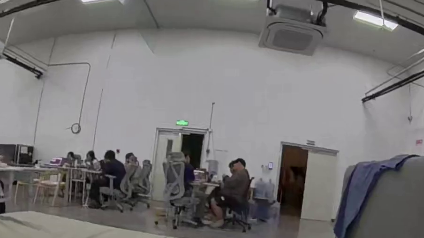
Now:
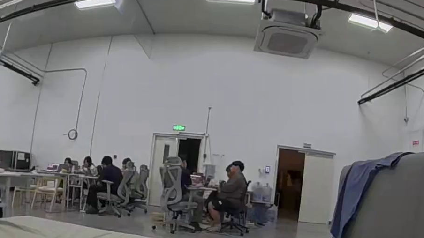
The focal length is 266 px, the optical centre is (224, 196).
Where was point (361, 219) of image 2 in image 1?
[365, 220]
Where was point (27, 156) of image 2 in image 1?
[30, 150]
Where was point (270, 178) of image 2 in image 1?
[273, 174]
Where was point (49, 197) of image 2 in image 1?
[51, 191]
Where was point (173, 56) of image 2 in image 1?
[177, 51]
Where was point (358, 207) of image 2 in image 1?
[362, 209]
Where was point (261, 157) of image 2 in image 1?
[264, 153]
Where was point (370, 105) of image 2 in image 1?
[374, 103]
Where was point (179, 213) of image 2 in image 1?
[182, 209]
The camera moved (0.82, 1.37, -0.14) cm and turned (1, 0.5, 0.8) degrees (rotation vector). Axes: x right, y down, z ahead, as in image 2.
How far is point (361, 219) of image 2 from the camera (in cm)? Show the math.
Match in image 1: (365, 220)
Lens distortion: too large to triangulate
Depth ≈ 104.1 cm
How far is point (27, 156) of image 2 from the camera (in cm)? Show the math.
Match in image 1: (30, 150)
Lens distortion: too large to triangulate
Depth ≈ 712.6 cm
